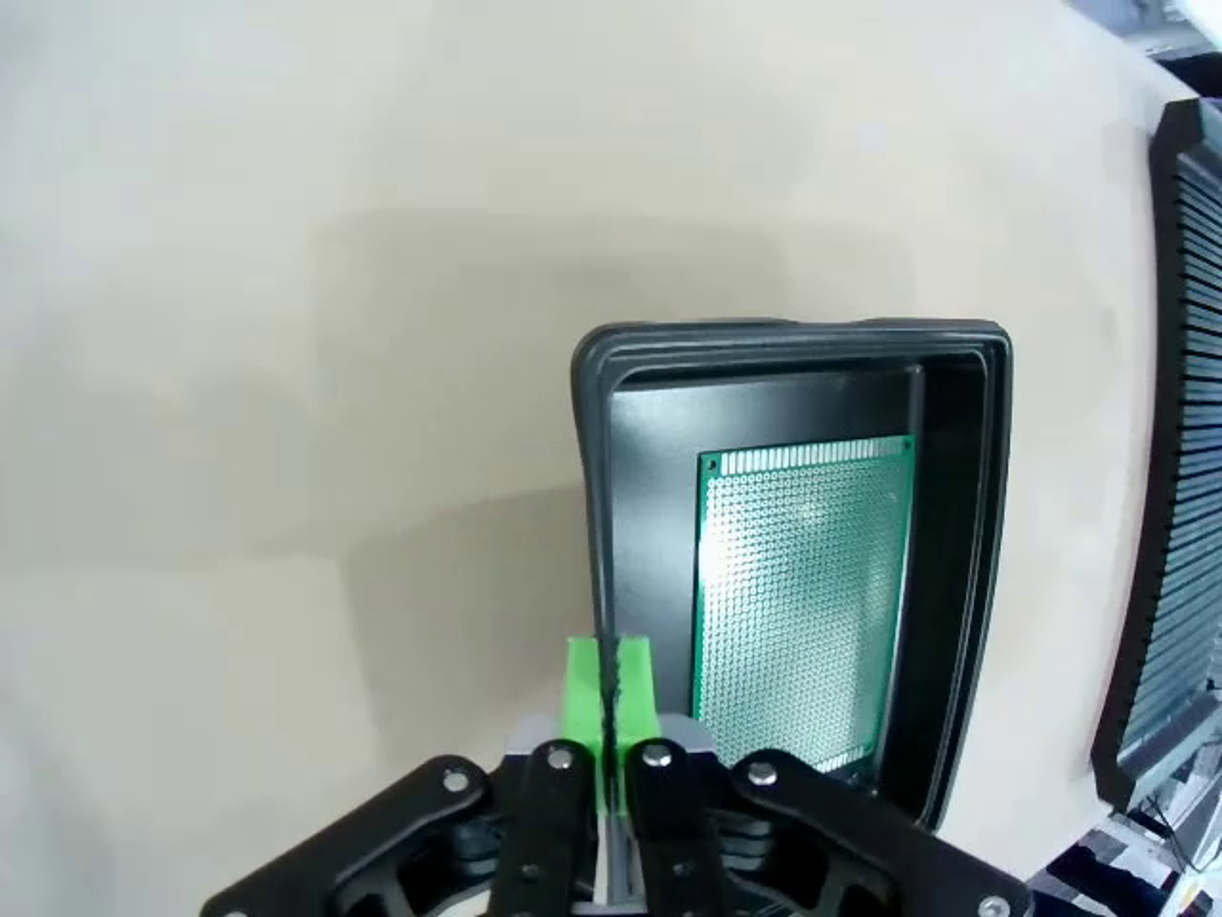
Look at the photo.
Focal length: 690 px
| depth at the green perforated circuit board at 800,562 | 17.8 centimetres |
